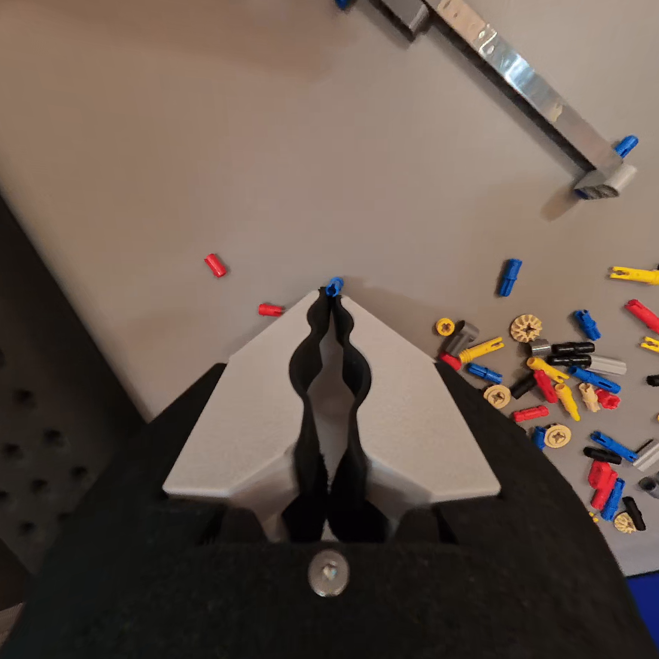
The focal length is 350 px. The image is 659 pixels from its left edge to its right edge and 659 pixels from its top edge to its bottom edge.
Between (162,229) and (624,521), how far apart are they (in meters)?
0.27

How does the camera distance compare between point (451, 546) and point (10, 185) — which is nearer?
point (451, 546)

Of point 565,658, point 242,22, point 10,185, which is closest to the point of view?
point 565,658

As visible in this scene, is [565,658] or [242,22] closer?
[565,658]

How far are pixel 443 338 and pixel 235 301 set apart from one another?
9.7cm

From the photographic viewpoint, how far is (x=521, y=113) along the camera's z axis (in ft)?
0.43

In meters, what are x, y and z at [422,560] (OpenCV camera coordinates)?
(0.014, 0.034, 0.050)

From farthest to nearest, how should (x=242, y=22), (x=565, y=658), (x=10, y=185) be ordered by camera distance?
(x=10, y=185)
(x=242, y=22)
(x=565, y=658)

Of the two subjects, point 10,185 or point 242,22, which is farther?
point 10,185

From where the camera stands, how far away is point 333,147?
13.7cm

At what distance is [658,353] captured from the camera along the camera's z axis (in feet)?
0.51

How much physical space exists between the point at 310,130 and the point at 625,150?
0.386 ft

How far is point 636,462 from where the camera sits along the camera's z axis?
0.17m

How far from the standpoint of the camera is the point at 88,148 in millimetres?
142

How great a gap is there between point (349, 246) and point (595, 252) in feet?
0.34

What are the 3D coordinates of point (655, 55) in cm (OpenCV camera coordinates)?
(11.6, -9.7, 12.2)

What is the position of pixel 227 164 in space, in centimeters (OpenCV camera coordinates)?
(-4.1, -6.6, 14.1)

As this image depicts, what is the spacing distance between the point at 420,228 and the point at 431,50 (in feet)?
0.20

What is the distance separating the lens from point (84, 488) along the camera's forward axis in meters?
0.17

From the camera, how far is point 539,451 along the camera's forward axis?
0.07 meters

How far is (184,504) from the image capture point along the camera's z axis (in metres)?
0.06

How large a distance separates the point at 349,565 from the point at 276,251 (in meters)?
0.12

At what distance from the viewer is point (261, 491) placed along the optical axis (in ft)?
0.21
